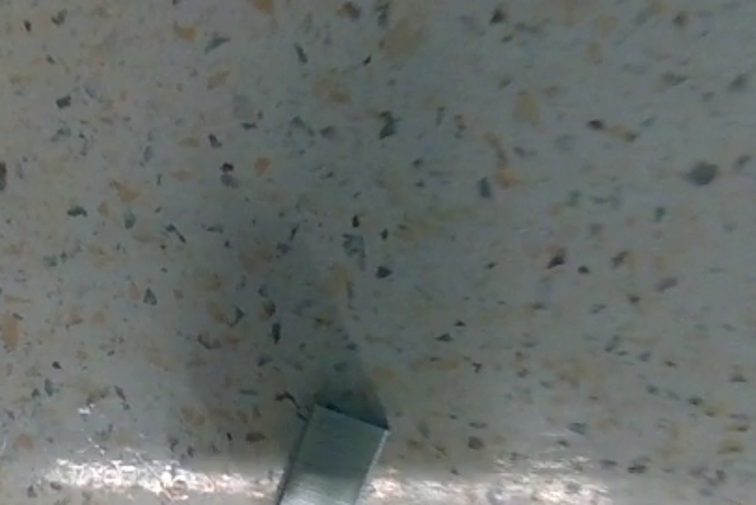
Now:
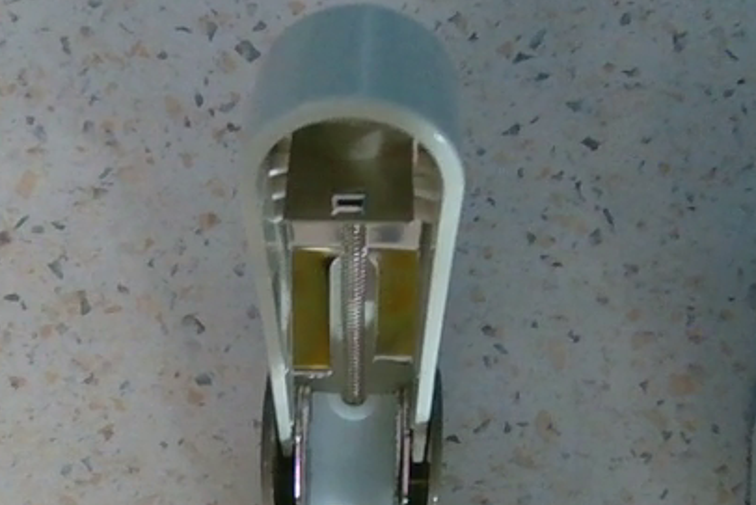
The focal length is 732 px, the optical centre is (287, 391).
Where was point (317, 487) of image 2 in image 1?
moved
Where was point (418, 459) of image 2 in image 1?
moved
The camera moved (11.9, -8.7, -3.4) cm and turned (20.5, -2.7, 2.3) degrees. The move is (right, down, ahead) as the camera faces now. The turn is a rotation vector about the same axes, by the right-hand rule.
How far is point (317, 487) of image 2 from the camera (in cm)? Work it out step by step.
Same point in image 1: it moved, so can't triangulate
Depth by eye ≈ 11.1 cm
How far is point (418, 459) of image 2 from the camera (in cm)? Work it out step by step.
Same point in image 1: it moved, so can't triangulate
Depth by eye ≈ 10.9 cm
